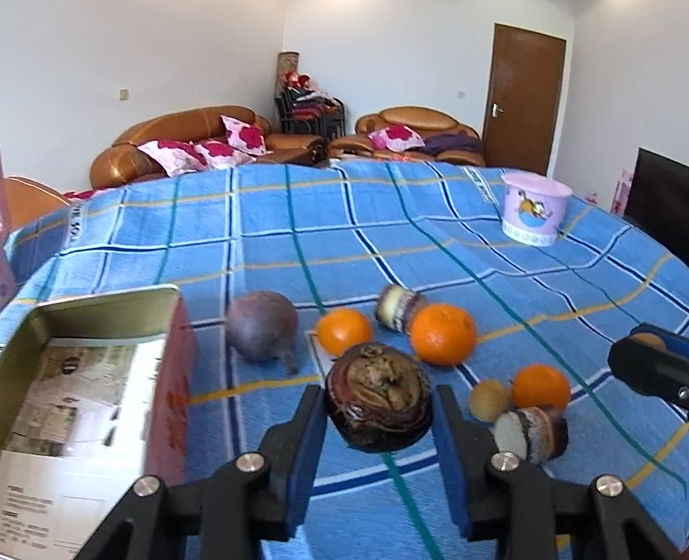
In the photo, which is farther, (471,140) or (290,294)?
(471,140)

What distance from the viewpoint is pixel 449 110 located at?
12.288 ft

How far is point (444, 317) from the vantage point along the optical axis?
22.8 centimetres

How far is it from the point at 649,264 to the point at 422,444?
0.390 metres

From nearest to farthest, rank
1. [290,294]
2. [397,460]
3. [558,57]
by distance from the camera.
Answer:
[397,460] → [290,294] → [558,57]

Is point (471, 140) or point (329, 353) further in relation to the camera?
point (471, 140)

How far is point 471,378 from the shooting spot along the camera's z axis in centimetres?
22.3

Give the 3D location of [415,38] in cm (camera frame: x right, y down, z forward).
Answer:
(75.7, -290.1, 345.7)

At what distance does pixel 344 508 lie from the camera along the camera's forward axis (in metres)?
0.144

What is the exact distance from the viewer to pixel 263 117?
12.586 feet

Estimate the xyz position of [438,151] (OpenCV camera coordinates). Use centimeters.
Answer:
(90.9, -129.5, 329.0)

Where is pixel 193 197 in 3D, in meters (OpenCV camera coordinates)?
(-0.201, -0.111, 0.433)

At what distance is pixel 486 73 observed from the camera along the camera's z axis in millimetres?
3432

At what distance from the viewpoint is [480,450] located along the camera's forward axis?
0.257 feet

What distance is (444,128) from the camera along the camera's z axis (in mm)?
3522

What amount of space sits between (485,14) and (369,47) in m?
1.472

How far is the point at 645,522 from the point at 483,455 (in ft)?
0.150

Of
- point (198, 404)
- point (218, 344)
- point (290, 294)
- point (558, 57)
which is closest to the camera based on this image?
point (198, 404)

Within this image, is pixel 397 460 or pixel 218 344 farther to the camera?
pixel 218 344

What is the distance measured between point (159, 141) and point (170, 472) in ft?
8.206

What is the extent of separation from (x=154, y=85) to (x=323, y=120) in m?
1.922

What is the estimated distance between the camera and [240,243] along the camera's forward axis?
0.388 meters

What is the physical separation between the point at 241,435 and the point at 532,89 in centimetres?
454.6
